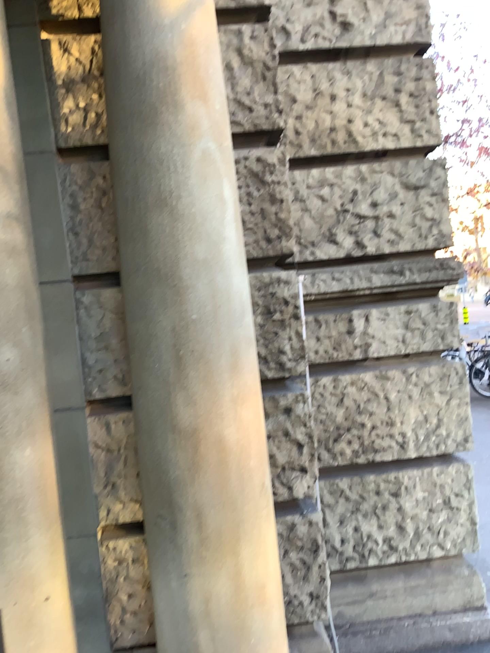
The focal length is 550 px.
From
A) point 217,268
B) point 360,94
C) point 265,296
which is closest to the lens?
point 217,268

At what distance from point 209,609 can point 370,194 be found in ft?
6.48

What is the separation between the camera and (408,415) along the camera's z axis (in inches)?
106

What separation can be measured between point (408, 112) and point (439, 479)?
1.82 m

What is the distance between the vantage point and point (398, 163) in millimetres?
2703

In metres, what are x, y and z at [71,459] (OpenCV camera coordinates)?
(-0.68, 0.56, 2.17)

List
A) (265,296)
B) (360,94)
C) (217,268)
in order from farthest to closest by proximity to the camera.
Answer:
(360,94), (265,296), (217,268)

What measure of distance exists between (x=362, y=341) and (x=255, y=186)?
955 millimetres

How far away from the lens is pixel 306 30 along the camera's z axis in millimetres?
2666

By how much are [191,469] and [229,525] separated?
0.66 feet

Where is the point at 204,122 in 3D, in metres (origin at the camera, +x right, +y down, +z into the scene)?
(-0.12, -0.59, 1.62)

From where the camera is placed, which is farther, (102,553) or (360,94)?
(360,94)

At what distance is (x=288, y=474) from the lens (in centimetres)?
227

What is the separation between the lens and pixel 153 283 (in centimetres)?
159

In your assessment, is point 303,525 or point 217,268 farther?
point 303,525

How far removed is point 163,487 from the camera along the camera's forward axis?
1.60 m

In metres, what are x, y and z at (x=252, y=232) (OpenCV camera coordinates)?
(0.04, -0.36, 2.24)

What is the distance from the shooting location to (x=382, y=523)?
2693 mm

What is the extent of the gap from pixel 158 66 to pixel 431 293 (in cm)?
176

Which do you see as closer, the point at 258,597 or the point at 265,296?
the point at 258,597

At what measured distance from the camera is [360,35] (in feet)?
8.79

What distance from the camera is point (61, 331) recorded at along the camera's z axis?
2.17 m

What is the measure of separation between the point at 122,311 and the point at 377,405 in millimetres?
1518
